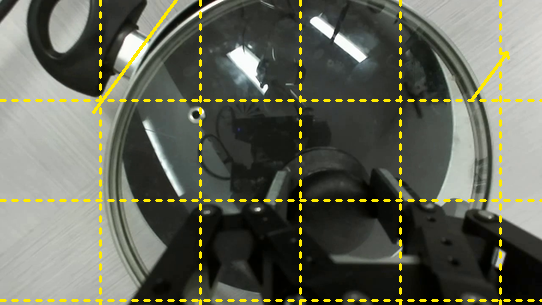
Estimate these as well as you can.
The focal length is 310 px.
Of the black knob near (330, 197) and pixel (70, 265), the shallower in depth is the black knob near (330, 197).
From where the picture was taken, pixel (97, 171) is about 339 mm away.
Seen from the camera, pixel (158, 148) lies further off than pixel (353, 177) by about 42 mm.
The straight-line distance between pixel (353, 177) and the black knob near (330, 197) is 17 mm.
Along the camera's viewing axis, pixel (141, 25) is 303 mm out.
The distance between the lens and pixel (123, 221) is 205 mm.
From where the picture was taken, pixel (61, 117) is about 322 mm away.
